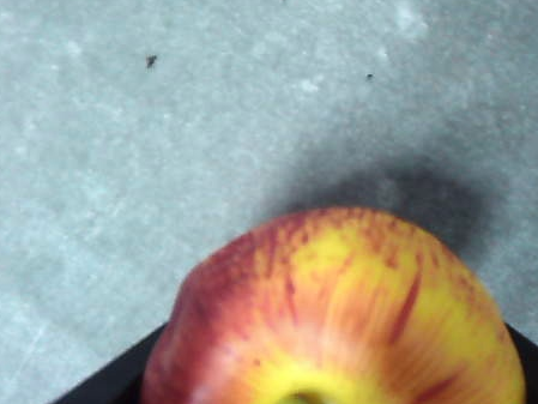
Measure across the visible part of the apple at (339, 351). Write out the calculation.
Physical size ≈ 5.7 cm
Opposite edges: (152, 351), (515, 351)
Size in the image = 515 − 152 = 363 px
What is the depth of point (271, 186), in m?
0.142
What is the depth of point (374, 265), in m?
0.080
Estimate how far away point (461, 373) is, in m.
0.078
